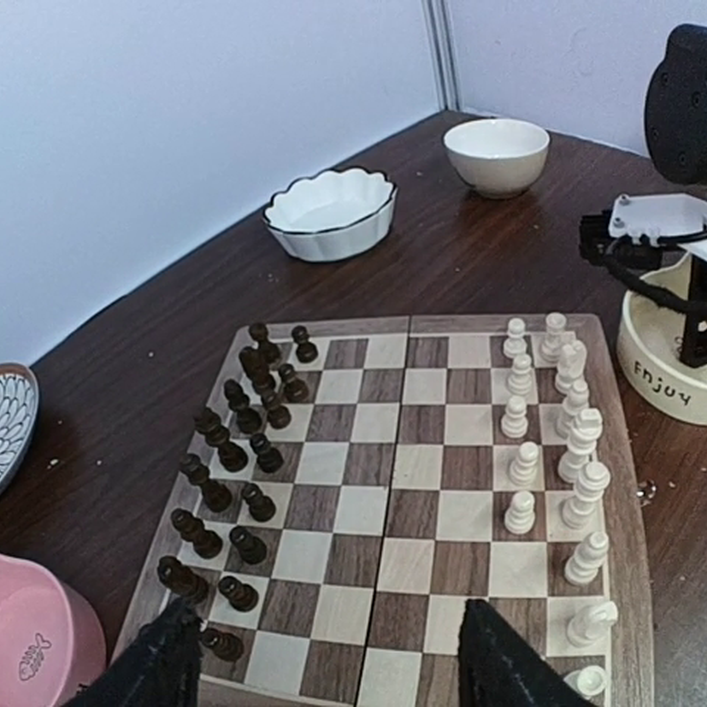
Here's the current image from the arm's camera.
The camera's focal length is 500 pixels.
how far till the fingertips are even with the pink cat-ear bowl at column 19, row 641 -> Around 9.8 centimetres.
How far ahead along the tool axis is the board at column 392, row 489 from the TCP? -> Around 15.9 centimetres.
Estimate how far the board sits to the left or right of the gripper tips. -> Right by 3.5 centimetres.
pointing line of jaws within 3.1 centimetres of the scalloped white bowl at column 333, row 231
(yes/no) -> Yes.
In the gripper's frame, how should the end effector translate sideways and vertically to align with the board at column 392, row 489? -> Right by 3.5 centimetres, then down by 9.0 centimetres.
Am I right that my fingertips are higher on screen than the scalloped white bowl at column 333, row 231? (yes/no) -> No.
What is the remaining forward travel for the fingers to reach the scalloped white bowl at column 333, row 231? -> Around 39.8 centimetres.
